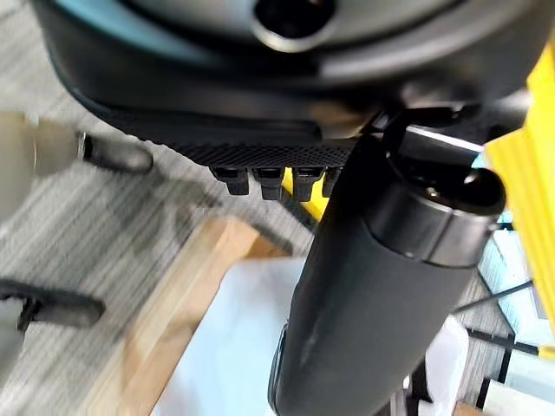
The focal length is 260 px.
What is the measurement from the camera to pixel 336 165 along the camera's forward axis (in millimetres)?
110

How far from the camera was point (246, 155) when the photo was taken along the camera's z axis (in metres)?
0.10

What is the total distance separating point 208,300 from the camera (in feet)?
1.58

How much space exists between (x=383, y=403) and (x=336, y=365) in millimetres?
25

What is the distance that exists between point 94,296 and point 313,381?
1.904 ft

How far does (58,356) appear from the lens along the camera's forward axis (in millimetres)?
503

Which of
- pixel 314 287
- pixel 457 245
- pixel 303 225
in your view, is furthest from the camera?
pixel 303 225

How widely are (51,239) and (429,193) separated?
2.074 ft

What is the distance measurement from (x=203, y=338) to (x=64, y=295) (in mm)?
293

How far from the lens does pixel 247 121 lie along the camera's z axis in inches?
2.43

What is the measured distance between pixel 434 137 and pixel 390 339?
0.213 ft

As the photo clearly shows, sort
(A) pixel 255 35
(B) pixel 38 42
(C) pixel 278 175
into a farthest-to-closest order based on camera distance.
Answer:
(B) pixel 38 42
(C) pixel 278 175
(A) pixel 255 35

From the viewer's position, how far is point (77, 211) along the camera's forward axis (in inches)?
19.59

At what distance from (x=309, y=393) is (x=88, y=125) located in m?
0.59

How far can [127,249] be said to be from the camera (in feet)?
1.78

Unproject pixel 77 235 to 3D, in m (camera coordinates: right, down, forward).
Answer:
(-0.404, 0.032, 0.501)

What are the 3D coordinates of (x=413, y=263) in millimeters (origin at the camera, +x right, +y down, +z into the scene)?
(35, 13, 74)

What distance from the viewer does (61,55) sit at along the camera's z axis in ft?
0.16

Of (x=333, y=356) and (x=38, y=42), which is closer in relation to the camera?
(x=333, y=356)

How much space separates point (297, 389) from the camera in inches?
4.36

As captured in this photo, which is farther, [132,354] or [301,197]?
[132,354]

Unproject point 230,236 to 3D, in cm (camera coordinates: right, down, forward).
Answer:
(-11.8, 3.5, 52.0)
